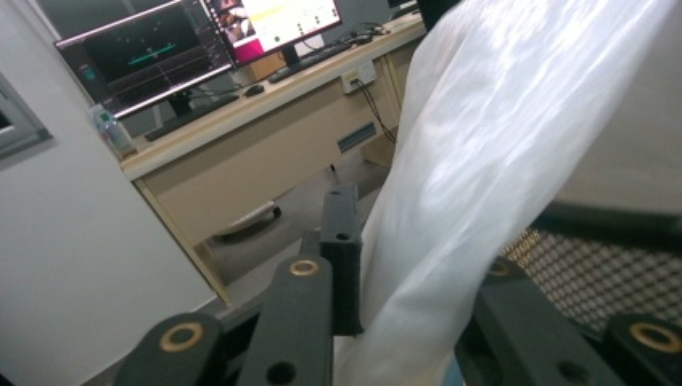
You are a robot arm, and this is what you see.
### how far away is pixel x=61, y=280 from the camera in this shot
It's 4.0 ft away.

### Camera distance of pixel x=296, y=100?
Estimated at 4.8 ft.

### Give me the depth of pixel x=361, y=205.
Around 6.1 ft.

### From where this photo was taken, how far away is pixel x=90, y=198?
It's roughly 3.9 ft from the lens.

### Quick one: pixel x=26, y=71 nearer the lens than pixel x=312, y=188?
Yes

